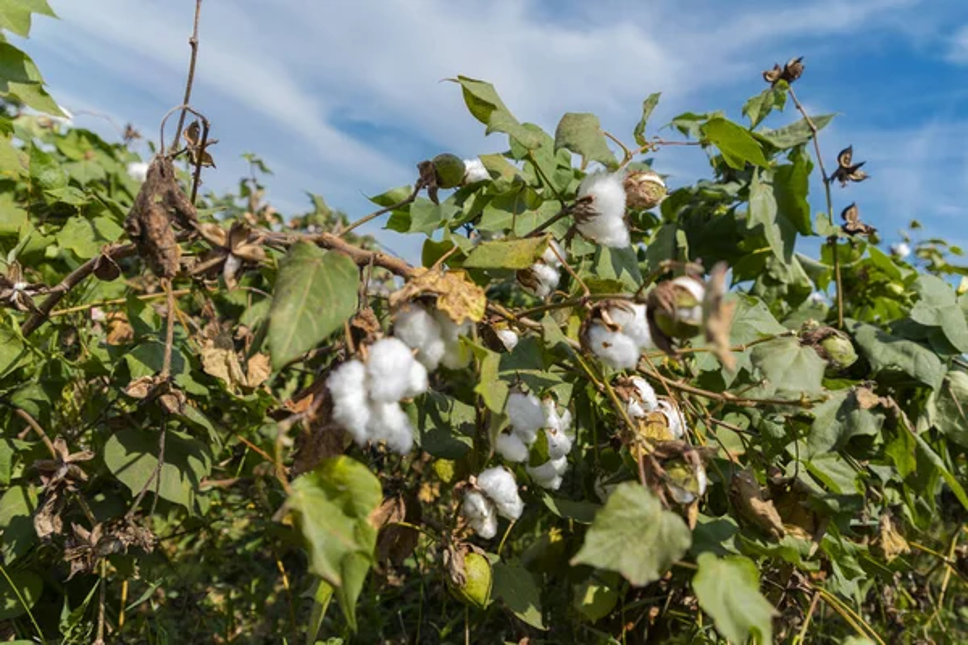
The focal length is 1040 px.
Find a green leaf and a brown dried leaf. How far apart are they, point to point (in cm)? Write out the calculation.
Green leaf: at (337, 524), depth ≈ 50.8 cm
Brown dried leaf: at (446, 292), depth ≈ 54.1 cm
Gap across the image ≈ 12.5 cm
Depth gap = 54.1 - 50.8 = 3.3 cm
Total distance = √(gap across the image² + depth gap²) = √(12.5² + 3.3²) = 12.9 cm
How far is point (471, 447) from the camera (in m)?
0.71
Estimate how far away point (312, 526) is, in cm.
50.5
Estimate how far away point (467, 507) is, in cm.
67.6
